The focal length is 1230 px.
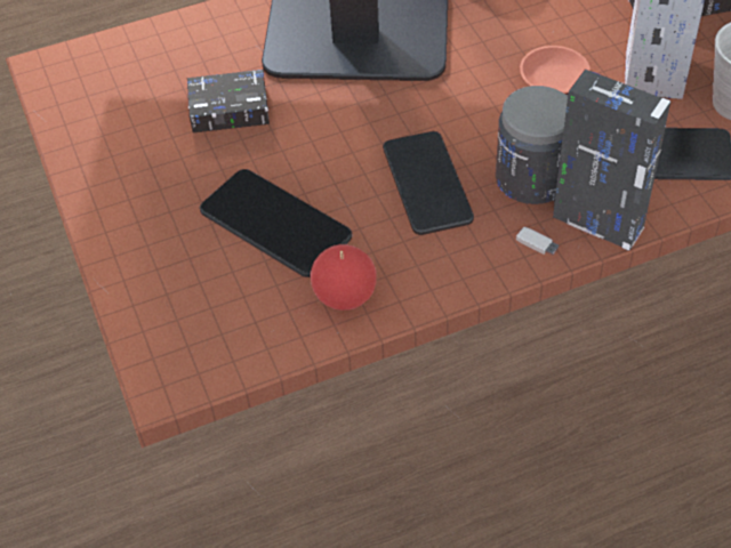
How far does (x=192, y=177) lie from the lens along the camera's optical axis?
1372 millimetres

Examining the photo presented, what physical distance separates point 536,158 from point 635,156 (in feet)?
0.390

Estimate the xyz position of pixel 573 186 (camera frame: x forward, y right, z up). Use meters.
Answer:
(1.261, 0.214, 0.090)

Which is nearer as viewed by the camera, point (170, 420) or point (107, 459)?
point (170, 420)

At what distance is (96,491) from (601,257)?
0.912m

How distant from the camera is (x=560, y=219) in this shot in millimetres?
1310

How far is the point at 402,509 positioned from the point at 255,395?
650mm

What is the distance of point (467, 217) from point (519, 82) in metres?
0.226

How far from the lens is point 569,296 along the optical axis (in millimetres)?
2018

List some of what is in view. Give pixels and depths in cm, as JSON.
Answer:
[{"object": "phone", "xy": [427, 183], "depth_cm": 134.2}, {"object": "bowl", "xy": [553, 67], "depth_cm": 145.4}, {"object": "box", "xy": [227, 101], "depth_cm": 140.6}, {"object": "jar", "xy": [530, 144], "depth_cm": 125.7}]

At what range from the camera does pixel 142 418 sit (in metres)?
1.181

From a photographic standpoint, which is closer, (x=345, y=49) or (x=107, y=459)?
(x=345, y=49)

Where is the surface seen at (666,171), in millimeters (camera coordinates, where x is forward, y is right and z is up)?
(1339, 329, 112)

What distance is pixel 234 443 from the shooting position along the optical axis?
6.141 feet

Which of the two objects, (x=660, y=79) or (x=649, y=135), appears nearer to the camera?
(x=649, y=135)

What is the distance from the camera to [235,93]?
1.414 meters

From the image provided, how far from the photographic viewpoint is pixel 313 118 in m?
1.422

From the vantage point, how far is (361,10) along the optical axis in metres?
1.444
